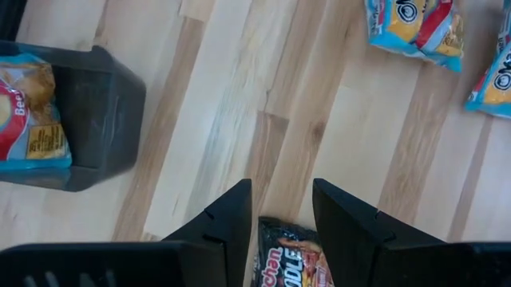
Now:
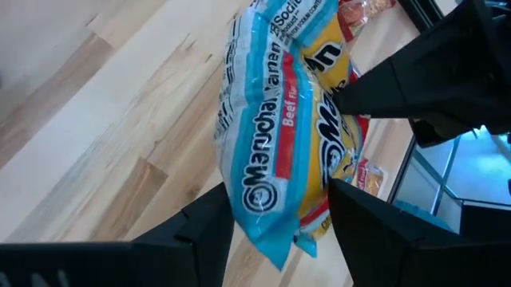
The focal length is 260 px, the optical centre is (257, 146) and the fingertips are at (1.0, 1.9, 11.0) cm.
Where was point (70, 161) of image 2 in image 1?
[207, 130]
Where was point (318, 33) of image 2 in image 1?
out of view
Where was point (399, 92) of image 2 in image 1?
out of view
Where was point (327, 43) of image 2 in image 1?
out of view
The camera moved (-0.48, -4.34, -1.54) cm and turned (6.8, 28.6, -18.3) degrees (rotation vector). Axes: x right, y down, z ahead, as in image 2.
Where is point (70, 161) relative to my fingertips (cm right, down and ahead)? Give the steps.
In image 1: (207, 130)
Lens distortion: small
Corrected for the turn = (207, 130) rotated by (-6.8, -28.6, 18.3) degrees = (51, 118)
Shift in y = 118 - 161 = -43 px
Pixels from centre = 118 - 146 = -28 px
Depth = (focal length × move down - pixels from centre × move ahead) / shift = (260 × (-4.34) - (-28) × (-1.54)) / (-43) = (-1128.4 - 43.12) / (-43) = -1171.52 / (-43) = 27.2 cm
Right of the camera ≈ -19.9 cm
Down from the camera ≈ 1.6 cm
From the fingertips = (right, down, depth) - fingertips = (-19.9, 1.6, 27.2) - (1.0, 1.9, 11.0) = (-20.9, -0.3, 16.2) cm
Is that point where the fingertips would close? no
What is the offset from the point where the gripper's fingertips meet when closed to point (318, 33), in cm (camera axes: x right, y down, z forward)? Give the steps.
In image 1: out of view, so can't triangulate
Depth by eye ≈ 12.7 cm
Right of the camera = (x - centre x) × depth / focal length = (318 - 257) × 12.7 / 260 = 3.0 cm
Down from the camera = (y - centre y) × depth / focal length = (33 - 146) × 12.7 / 260 = -5.5 cm
From the fingertips = (right, down, depth) - fingertips = (3.0, -5.5, 12.7) - (1.0, 1.9, 11.0) = (2.0, -7.4, 1.7) cm
Is that point where the fingertips would close? no
